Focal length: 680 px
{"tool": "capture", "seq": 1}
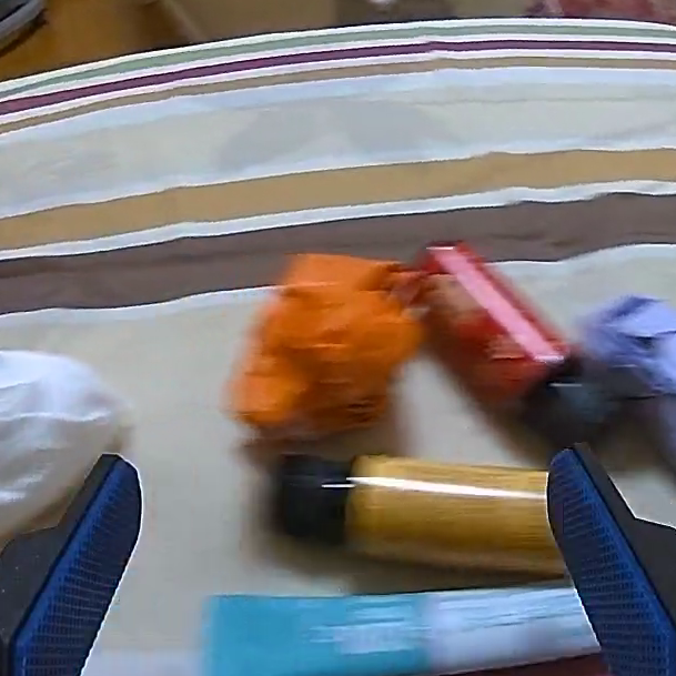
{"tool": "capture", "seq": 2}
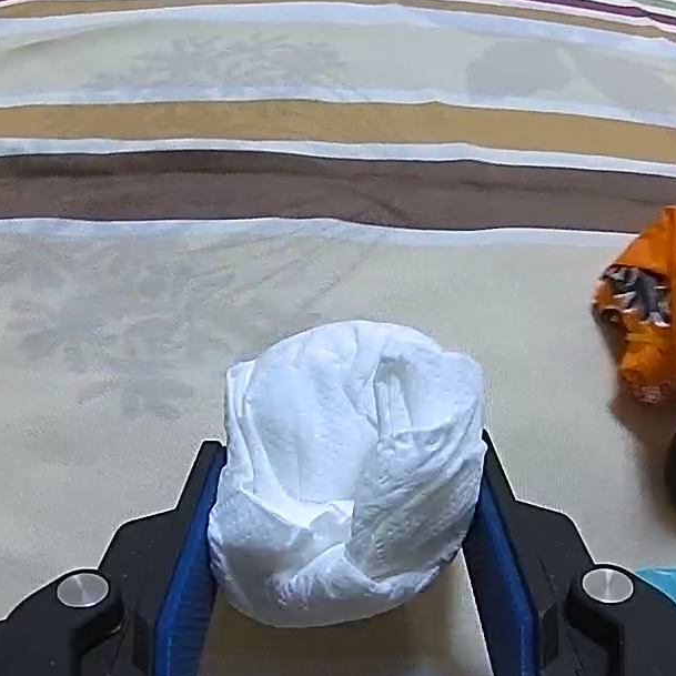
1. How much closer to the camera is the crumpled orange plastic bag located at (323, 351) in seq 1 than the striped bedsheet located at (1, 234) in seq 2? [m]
0.03 meters
